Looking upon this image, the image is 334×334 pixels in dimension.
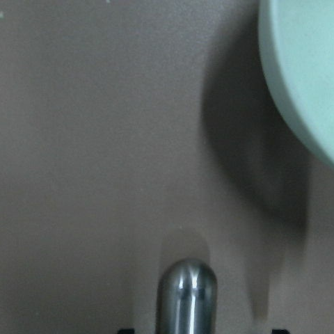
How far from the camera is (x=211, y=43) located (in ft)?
0.48

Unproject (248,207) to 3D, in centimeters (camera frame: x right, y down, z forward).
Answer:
(4.0, 2.0, 15.6)

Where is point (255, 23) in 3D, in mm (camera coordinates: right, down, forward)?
(41, -67, 148)

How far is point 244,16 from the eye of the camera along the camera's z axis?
0.484 feet

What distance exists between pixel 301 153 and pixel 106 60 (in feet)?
0.34

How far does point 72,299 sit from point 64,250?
0.02 meters

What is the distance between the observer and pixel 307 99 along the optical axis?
0.456ft

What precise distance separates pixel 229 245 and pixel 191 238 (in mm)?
19

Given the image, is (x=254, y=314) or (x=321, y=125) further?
(x=254, y=314)

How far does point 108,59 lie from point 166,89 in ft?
0.10

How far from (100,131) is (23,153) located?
0.117 ft

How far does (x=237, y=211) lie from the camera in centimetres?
15.6

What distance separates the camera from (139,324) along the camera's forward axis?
0.16m

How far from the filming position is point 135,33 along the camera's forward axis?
0.478 feet

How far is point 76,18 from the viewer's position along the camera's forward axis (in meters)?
0.14

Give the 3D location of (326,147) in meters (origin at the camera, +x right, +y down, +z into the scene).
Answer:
(0.048, -0.006, 0.096)

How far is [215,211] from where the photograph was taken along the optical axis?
15.5 centimetres

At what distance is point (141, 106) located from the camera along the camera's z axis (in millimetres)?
149

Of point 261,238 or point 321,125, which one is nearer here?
point 321,125

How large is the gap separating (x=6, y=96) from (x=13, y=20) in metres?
0.03
